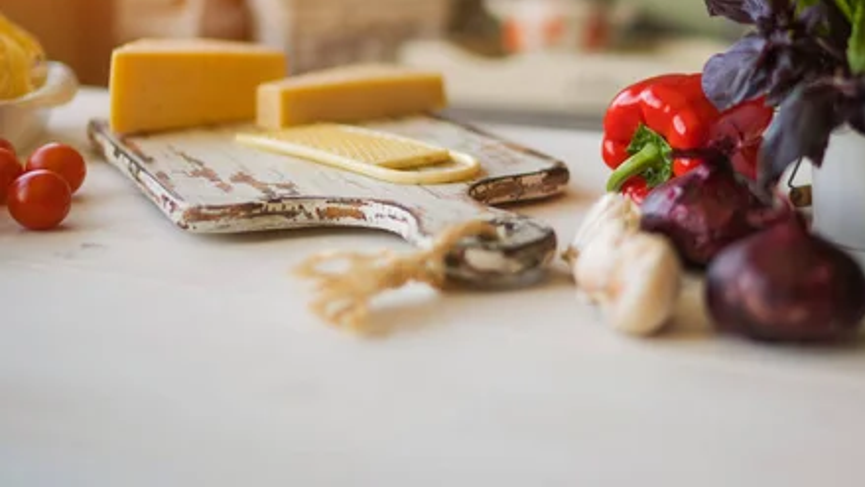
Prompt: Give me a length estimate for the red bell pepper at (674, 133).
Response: 0.098 m

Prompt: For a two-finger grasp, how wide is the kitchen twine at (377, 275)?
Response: 0.037 m

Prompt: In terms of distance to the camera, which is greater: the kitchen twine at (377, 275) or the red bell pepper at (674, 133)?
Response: the red bell pepper

